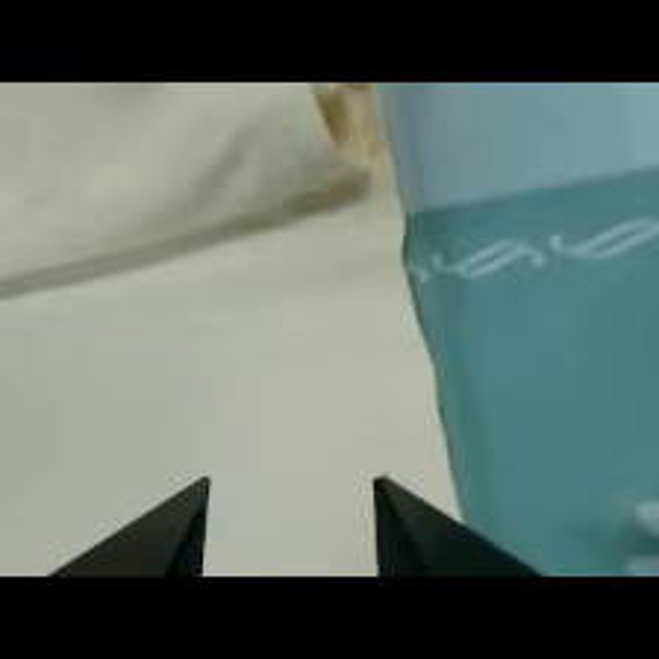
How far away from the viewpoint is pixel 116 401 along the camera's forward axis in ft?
1.028

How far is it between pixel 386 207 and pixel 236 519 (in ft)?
0.518

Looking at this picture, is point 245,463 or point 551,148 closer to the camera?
point 551,148

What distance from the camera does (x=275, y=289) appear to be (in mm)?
254

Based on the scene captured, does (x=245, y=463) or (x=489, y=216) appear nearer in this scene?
(x=489, y=216)

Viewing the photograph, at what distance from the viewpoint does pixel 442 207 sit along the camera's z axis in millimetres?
215

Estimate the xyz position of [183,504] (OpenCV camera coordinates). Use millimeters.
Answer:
(-26, 35, 171)

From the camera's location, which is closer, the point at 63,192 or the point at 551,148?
the point at 551,148

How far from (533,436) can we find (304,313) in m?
0.091

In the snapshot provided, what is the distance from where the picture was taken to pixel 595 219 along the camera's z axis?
0.644ft

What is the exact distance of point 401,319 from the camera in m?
0.234

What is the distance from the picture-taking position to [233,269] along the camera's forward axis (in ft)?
0.849

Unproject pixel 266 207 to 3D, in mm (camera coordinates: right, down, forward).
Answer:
(-7, -57, 243)

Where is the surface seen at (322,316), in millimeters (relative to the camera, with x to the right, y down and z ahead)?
(13, -18, 249)

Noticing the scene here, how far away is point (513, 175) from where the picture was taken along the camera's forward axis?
0.202 meters

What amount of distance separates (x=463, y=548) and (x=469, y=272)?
0.339 feet

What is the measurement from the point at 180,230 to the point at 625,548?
0.640 ft

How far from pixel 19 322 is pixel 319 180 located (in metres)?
0.171

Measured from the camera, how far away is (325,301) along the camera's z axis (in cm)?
24.6

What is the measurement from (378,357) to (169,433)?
0.365ft

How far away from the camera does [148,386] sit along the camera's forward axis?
0.301 metres
